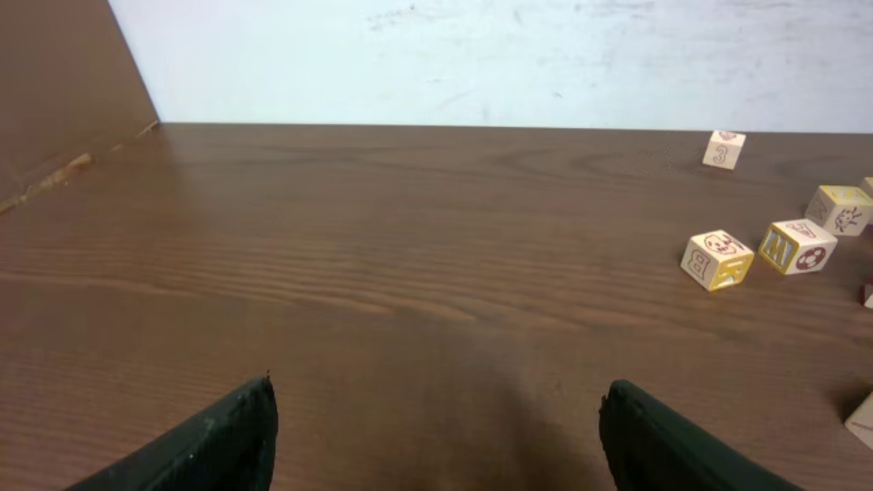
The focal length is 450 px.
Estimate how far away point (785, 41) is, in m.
0.474
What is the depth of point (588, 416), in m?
0.248
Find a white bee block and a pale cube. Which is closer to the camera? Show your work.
White bee block: at (726, 142), depth ~ 45.2 cm
Pale cube: at (716, 259), depth ~ 30.7 cm
Comparison: 30.7 < 45.2
Answer: pale cube
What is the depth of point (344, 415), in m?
0.257
